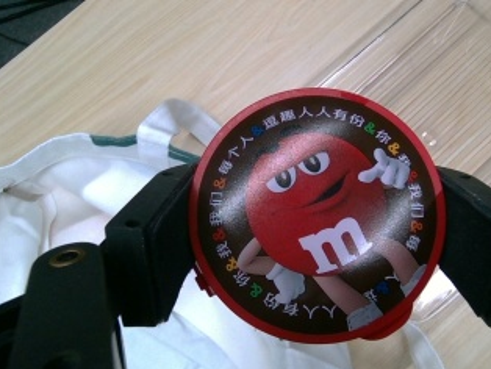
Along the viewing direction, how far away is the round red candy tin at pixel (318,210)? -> About 0.085 m from the camera.
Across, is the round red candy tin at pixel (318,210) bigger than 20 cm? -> Nope.
